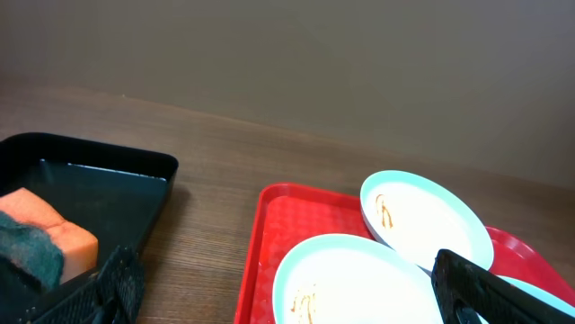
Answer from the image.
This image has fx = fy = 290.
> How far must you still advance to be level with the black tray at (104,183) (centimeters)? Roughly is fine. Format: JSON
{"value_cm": 23}
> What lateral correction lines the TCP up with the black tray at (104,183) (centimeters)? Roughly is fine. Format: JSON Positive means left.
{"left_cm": 22}
